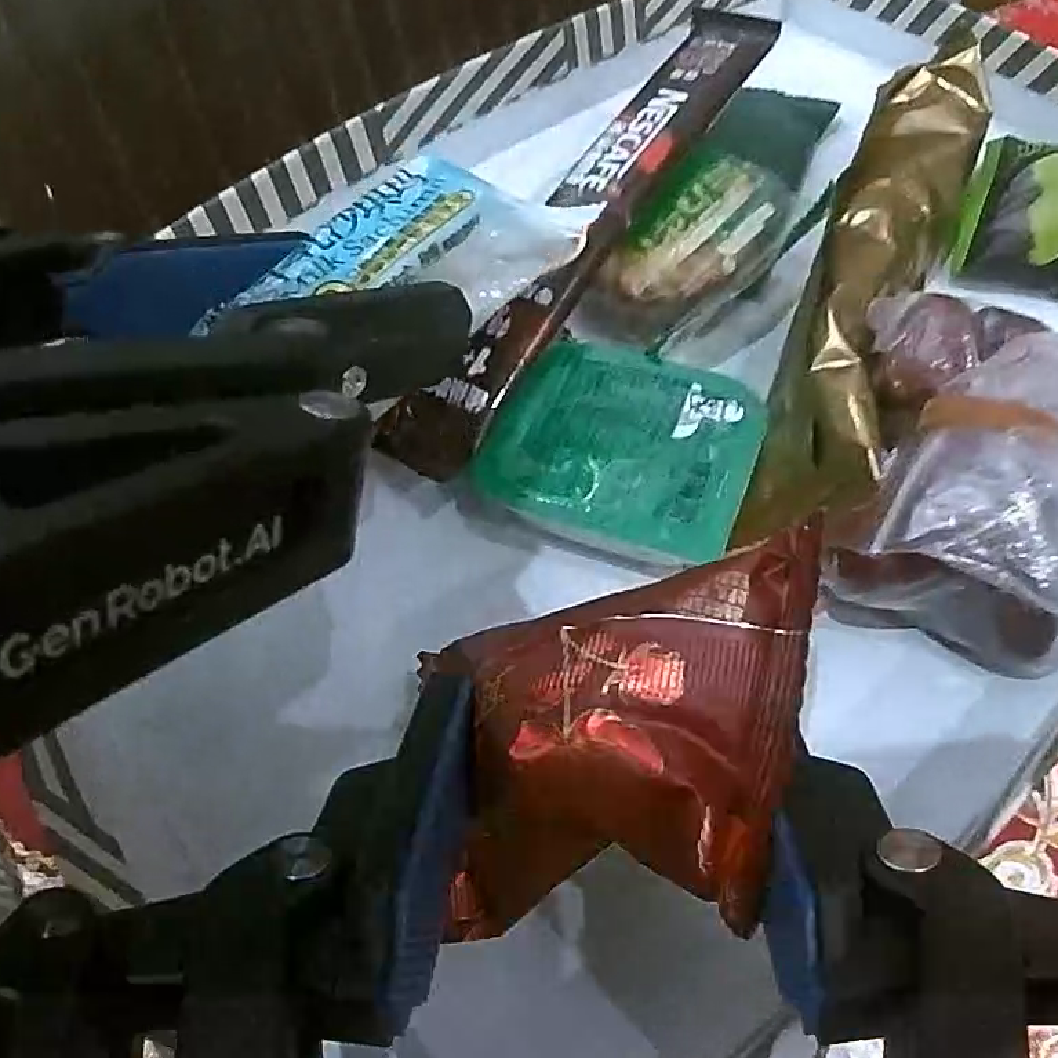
will need to grip the green snack bag located at (622, 451), how wide is it
Report lengths in mm. Tell me briefly.
=> It's about 52 millimetres across.
What's the range from the camera to the red foil packet located at (637, 719) (mm)? Tell me briefly.
=> Looks like 94 millimetres.
